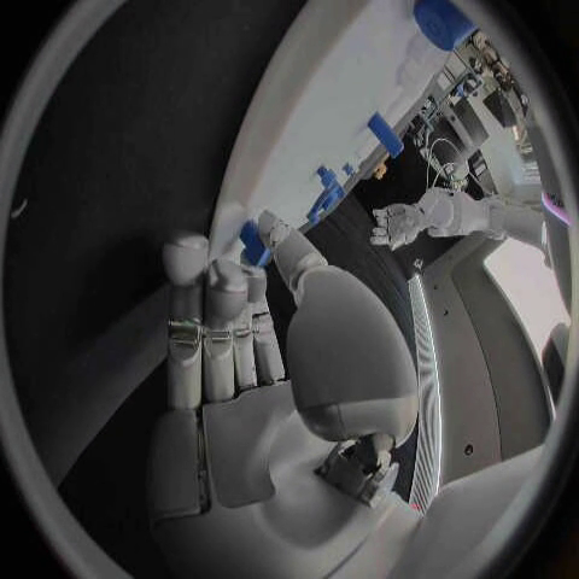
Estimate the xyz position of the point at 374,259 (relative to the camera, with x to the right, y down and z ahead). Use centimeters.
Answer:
(118.3, -31.6, 194.1)

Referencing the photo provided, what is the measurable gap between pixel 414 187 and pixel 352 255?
6.072ft

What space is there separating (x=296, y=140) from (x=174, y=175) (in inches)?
2.22

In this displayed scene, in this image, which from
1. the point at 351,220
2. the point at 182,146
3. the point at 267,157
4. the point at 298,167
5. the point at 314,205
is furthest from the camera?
the point at 351,220

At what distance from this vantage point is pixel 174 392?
0.069 metres

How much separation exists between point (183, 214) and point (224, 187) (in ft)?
0.078

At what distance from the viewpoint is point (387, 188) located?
2.255 m

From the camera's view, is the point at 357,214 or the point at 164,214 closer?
the point at 164,214

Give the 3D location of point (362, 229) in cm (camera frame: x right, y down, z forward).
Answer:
(109.3, -67.5, 207.7)

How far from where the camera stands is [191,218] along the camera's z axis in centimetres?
7.8

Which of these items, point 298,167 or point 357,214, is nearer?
point 298,167

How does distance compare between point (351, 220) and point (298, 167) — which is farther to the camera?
point (351, 220)

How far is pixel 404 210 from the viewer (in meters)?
0.348

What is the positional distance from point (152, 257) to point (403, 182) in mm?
3187

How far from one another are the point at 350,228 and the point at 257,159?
78.93 inches

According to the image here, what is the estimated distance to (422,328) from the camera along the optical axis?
6.412 ft

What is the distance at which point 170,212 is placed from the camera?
0.204 ft

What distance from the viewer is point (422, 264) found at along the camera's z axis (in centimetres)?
257.7

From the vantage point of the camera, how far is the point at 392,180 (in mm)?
2147

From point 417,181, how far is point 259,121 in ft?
10.454

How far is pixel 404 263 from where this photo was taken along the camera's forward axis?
2.819 m

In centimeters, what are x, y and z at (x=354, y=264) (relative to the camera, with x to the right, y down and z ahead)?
(68.2, -19.8, 150.8)

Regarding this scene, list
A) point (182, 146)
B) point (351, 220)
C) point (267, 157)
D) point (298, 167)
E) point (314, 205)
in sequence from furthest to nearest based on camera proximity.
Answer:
point (351, 220), point (314, 205), point (298, 167), point (267, 157), point (182, 146)
